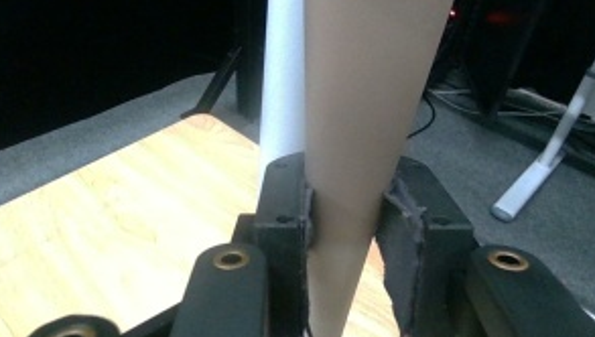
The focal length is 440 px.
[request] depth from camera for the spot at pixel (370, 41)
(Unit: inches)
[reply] 3 in
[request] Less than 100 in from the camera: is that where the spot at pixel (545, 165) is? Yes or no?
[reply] yes
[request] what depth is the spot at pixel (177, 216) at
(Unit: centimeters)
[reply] 50 cm
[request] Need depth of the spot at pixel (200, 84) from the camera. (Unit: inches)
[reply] 69 in
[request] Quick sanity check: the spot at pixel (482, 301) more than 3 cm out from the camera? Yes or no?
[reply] yes
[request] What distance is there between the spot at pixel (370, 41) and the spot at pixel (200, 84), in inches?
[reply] 70 in
